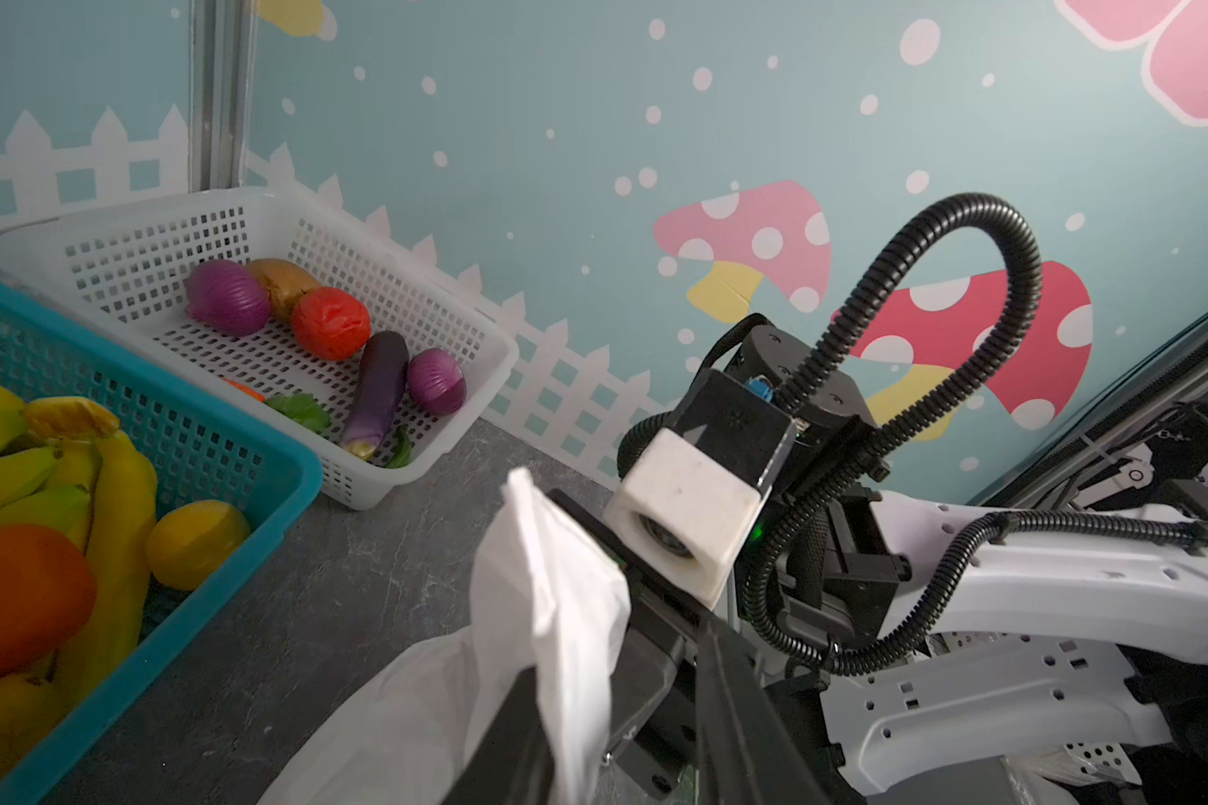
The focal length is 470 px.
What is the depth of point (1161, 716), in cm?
26.0
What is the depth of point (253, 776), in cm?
30.3
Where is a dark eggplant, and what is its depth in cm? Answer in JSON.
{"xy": [380, 390], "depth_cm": 50.4}
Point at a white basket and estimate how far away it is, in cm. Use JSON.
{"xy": [112, 261], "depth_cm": 41.9}
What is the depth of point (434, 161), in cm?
51.6
